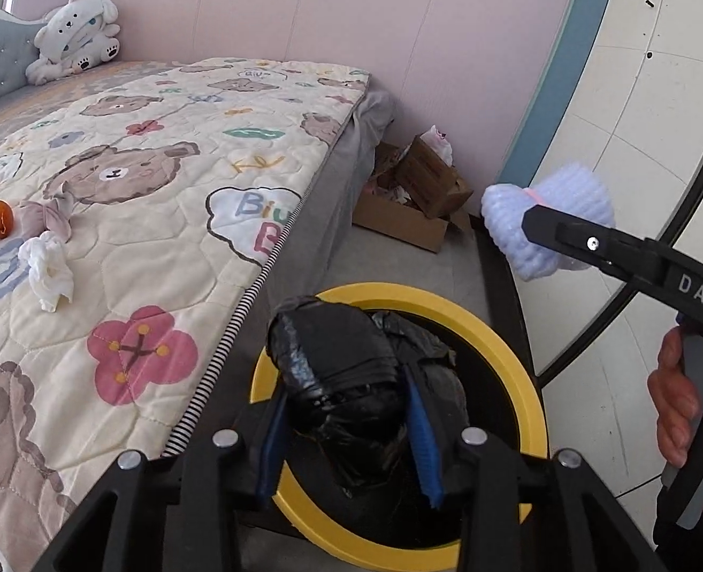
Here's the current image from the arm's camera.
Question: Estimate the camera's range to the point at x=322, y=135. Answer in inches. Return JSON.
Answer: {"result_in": 23.2}

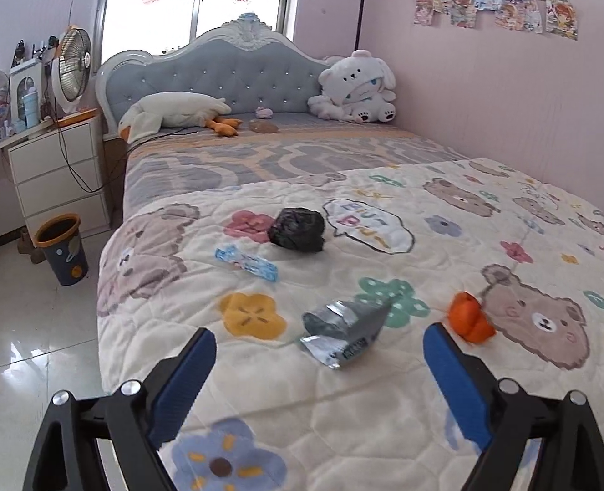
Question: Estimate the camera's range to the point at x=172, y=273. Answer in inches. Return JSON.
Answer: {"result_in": 12.2}

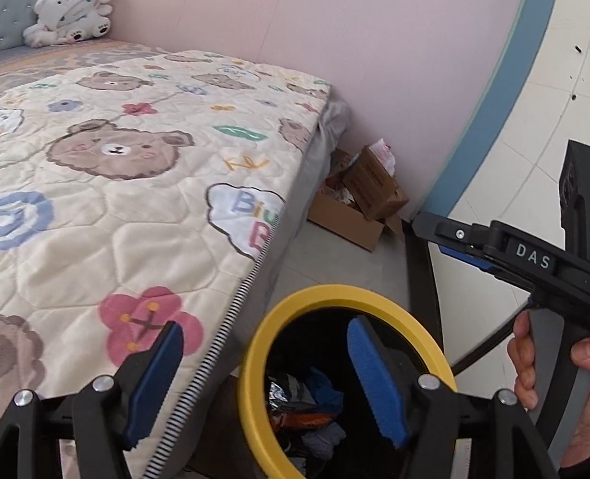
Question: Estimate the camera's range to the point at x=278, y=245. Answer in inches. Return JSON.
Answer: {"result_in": 18.0}

